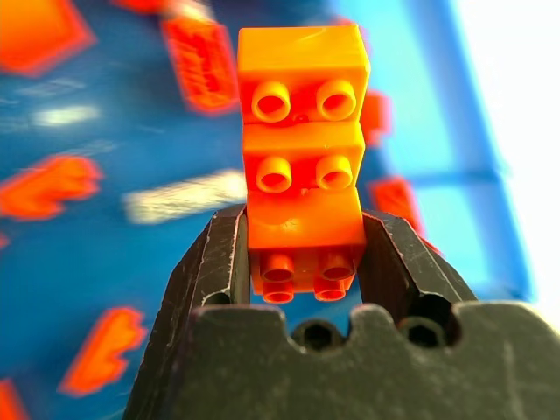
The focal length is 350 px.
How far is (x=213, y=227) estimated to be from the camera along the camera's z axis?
3.25 inches

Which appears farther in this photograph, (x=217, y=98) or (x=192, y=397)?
(x=217, y=98)

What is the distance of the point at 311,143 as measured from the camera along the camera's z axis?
0.085 m

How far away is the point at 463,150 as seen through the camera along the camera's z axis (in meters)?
0.193

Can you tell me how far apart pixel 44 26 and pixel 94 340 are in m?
0.126

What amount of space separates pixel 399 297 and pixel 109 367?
0.425 feet

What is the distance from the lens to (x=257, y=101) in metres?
0.080

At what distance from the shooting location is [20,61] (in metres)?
0.137

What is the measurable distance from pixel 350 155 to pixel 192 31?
0.108 metres

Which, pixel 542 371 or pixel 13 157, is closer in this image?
pixel 542 371

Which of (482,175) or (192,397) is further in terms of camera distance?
(482,175)

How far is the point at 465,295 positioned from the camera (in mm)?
63

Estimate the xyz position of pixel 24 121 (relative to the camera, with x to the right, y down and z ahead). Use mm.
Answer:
(-102, -36, 139)

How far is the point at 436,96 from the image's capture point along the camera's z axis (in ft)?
0.622

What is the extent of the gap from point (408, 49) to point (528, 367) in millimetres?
177

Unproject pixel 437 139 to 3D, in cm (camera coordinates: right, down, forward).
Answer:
(8.9, -3.8, 18.9)

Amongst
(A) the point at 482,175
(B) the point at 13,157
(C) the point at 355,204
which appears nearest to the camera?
(C) the point at 355,204

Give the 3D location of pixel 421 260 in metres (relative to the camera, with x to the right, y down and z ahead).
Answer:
(0.029, 0.010, 0.069)

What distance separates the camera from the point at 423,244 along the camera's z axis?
7.4 cm

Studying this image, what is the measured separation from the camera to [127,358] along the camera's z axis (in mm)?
145

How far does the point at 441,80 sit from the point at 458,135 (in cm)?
3.2

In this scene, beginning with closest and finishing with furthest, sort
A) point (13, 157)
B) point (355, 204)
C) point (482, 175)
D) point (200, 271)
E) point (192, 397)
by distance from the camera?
1. point (192, 397)
2. point (200, 271)
3. point (355, 204)
4. point (13, 157)
5. point (482, 175)

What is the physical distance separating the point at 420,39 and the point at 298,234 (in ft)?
0.513
